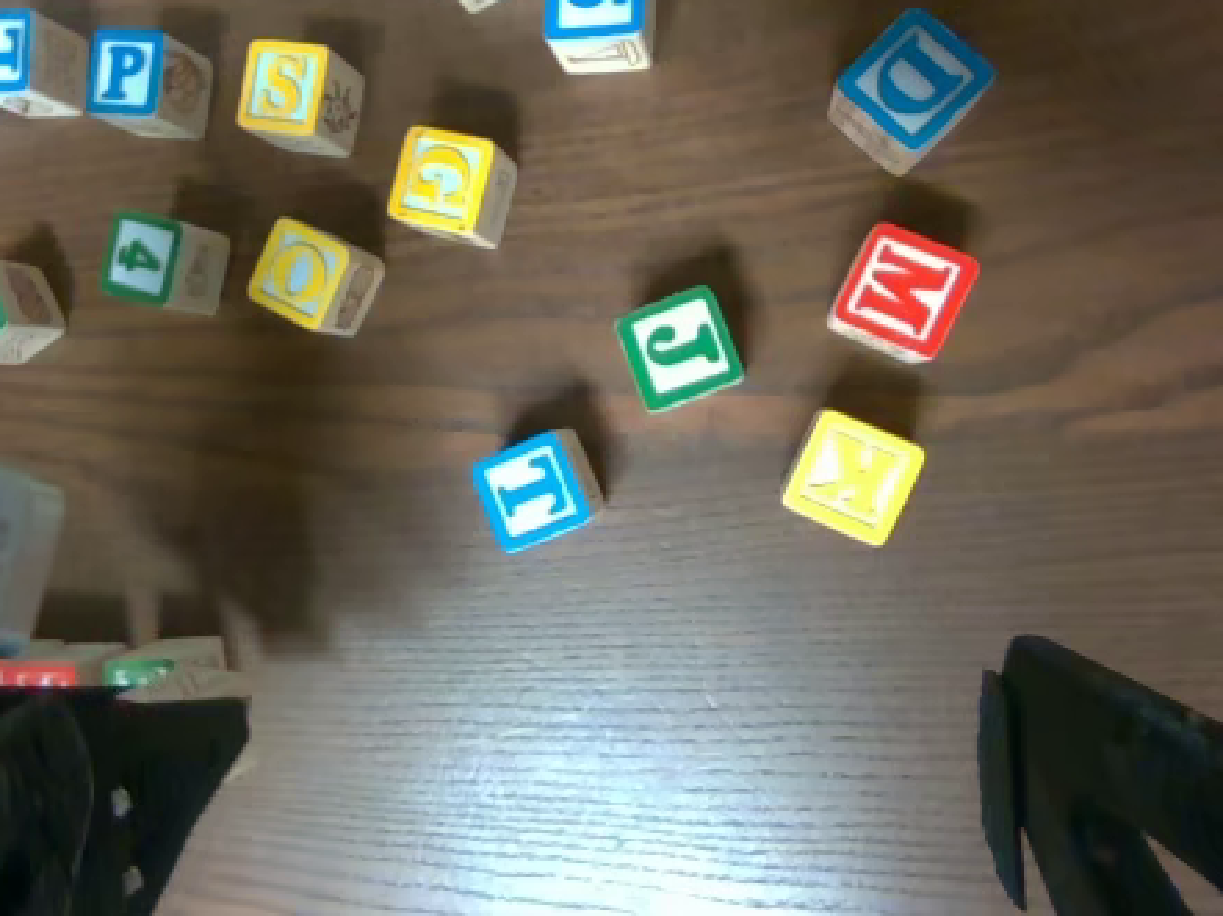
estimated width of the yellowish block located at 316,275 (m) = 0.04
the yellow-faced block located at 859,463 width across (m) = 0.03
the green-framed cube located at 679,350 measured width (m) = 0.03
